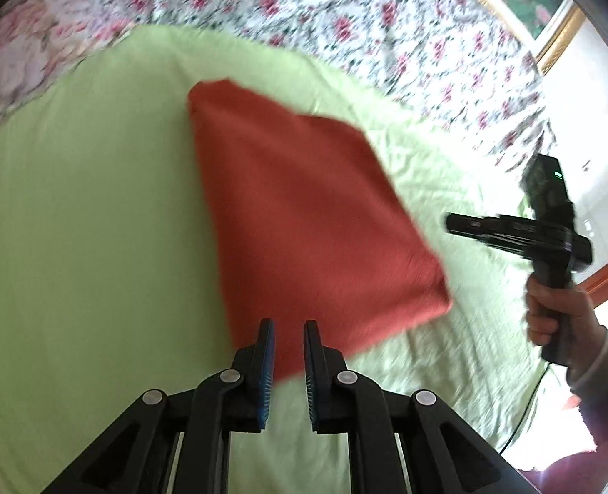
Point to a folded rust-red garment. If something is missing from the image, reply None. (307, 230)
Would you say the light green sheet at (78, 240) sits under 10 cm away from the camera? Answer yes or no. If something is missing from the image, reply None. No
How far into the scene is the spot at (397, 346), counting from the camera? Approximately 25 cm
